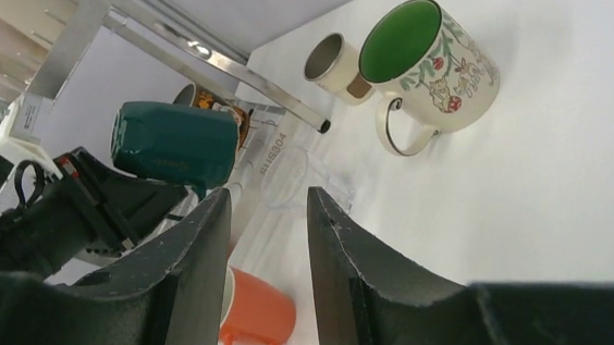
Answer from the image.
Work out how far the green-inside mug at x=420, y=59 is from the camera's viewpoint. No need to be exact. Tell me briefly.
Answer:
Roughly 39 cm.
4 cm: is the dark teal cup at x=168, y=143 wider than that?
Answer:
Yep
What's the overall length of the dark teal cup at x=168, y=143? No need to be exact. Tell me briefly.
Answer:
Around 12 cm long.
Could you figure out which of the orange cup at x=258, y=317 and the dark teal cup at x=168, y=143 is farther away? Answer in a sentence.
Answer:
My answer is the orange cup.
